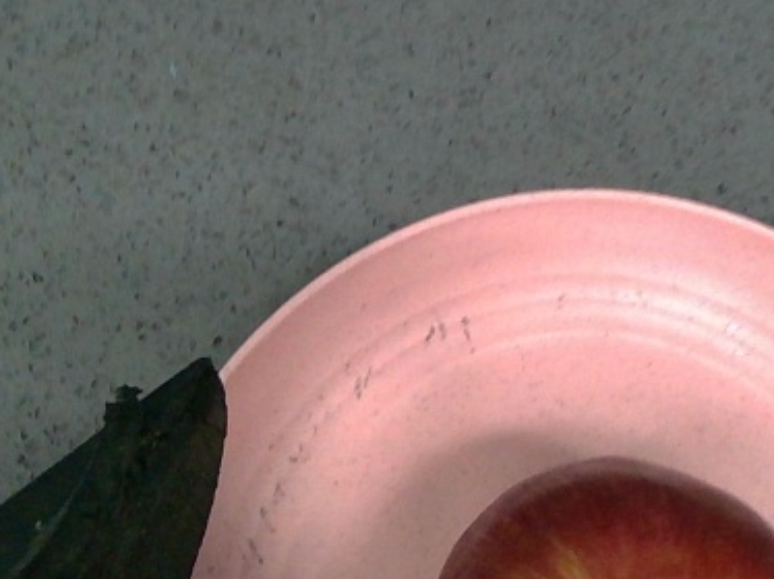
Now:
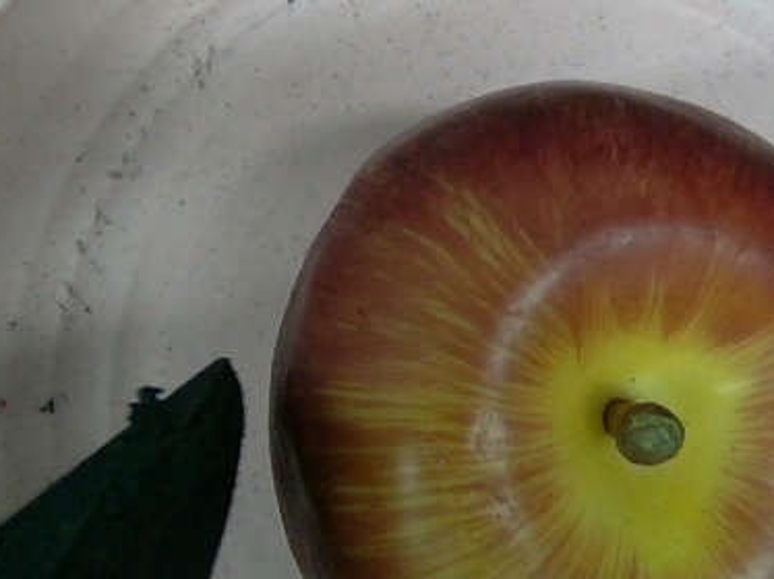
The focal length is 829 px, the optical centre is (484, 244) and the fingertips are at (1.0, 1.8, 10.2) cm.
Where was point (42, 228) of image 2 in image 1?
[239, 496]
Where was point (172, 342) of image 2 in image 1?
out of view
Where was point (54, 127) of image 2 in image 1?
[259, 424]
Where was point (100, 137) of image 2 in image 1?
[286, 431]
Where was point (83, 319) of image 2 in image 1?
[257, 568]
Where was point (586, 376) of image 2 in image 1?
out of view
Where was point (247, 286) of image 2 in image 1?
[376, 553]
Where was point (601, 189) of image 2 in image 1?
[651, 556]
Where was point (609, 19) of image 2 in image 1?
[655, 366]
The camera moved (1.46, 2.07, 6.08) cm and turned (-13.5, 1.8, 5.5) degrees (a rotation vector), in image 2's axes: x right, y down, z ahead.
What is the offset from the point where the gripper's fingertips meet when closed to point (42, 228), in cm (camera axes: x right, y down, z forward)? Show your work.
In image 1: (239, 496)
Lens distortion: small
With the camera's turn undone = (239, 496) rotated by (13.5, -1.8, -5.5) degrees = (237, 317)
Shift in x = 237 − 42 = 195 px
Pixels from centre = 237 − 484 = -247 px
Depth = (focal length × move right − pixels from centre × move ahead) ÷ shift = (829 × 1.46 − (-247) × 6.08) ÷ 195 = (1210.34 − (-1501.76)) ÷ 195 = 2712.1 ÷ 195 = 13.9 cm
Right of the camera = (x − centre x) × depth ÷ focal length = (42 − 484) × 13.9 ÷ 829 = -7.4 cm
Down from the camera = (y − centre y) × depth ÷ focal length = (228 − 244) × 13.9 ÷ 829 = -0.3 cm
From the fingertips = (right, down, depth) − fingertips = (-7.4, -0.3, 13.9) − (1.0, 1.8, 10.2) = (-8.4, -2.1, 3.7) cm
Is that point where the fingertips would close? no
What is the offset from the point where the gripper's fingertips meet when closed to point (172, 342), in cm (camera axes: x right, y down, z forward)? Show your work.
In image 1: out of view, so can't triangulate
Depth by eye ≈ 14.0 cm
Right of the camera = (x − centre x) × depth ÷ focal length = (172 − 484) × 14.0 ÷ 829 = -5.3 cm
Down from the camera = (y − centre y) × depth ÷ focal length = (342 − 244) × 14.0 ÷ 829 = 1.7 cm
From the fingertips = (right, down, depth) − fingertips = (-5.3, 1.7, 14.0) − (1.0, 1.8, 10.2) = (-6.3, -0.1, 3.8) cm
Is that point where the fingertips would close? no
